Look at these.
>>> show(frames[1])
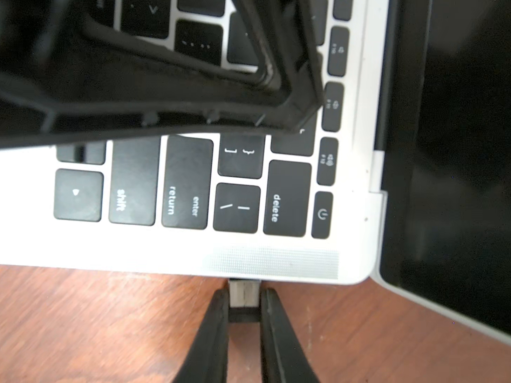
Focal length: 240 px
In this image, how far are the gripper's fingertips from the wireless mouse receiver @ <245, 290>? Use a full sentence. Distance from the claw tips to the wireless mouse receiver @ <245, 290> is estimated at 0.3 in.
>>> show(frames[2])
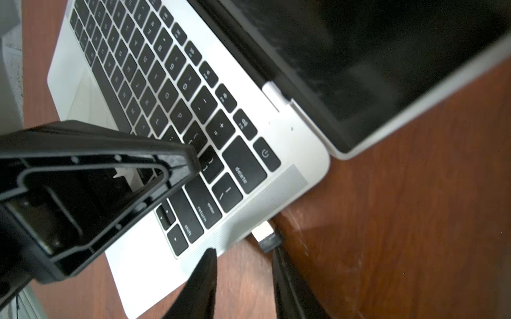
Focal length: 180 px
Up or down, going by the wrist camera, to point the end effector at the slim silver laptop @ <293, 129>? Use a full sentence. To line up on the slim silver laptop @ <293, 129>, the camera view shows the gripper should go up.
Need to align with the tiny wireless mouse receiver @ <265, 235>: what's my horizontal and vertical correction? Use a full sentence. Centering the claw on the tiny wireless mouse receiver @ <265, 235> means moving it 0.3 in right and 0.4 in up.
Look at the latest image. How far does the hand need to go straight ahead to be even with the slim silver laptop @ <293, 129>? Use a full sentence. The remaining forward travel before the fingers are even with the slim silver laptop @ <293, 129> is 0.8 in.
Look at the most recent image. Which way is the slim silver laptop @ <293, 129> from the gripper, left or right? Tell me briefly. The slim silver laptop @ <293, 129> lies to the gripper's right.
